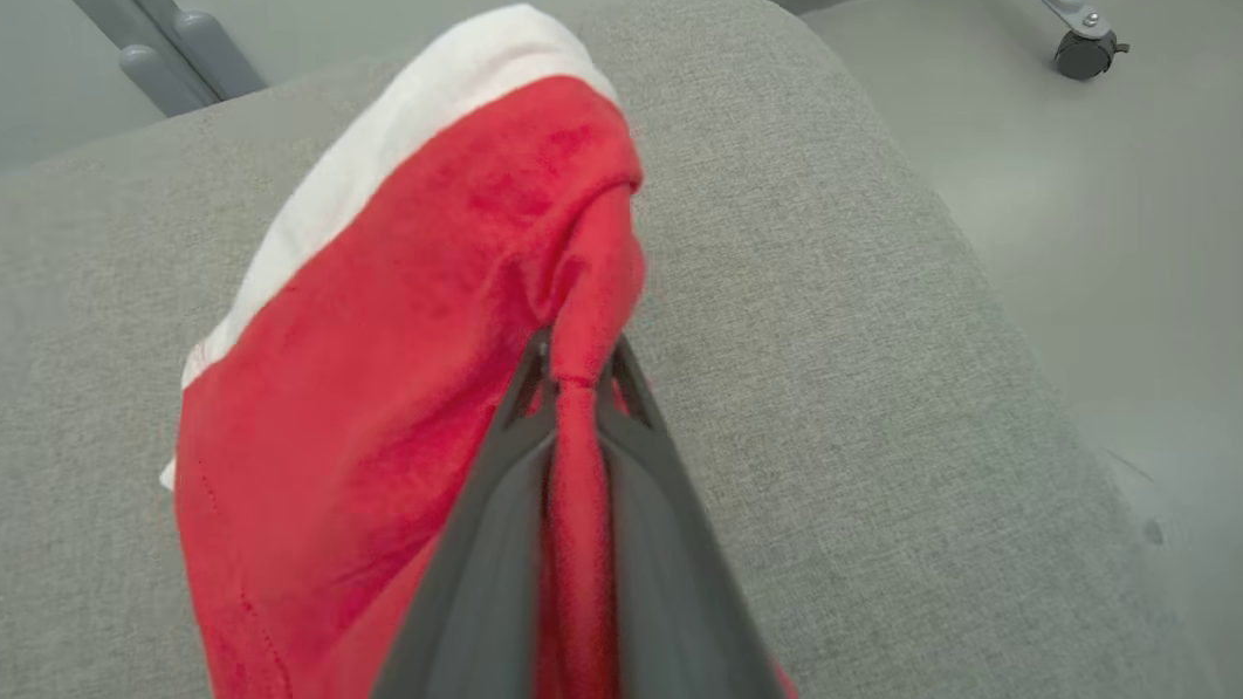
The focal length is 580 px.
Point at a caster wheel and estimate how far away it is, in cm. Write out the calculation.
Location: (1089, 50)
Opposite edges: (1055, 56), (1113, 57)
Span in pixels = sqrt((1113 - 1055)**2 + (57 - 56)**2) = 58 px
Physical span ~ 6.2 cm
Depth = focal length * physical span / span in pixels = 580 * 6.2 / 58 = 62.0 cm
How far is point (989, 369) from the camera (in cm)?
17.4
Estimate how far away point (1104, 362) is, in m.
0.54
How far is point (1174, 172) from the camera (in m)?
0.60
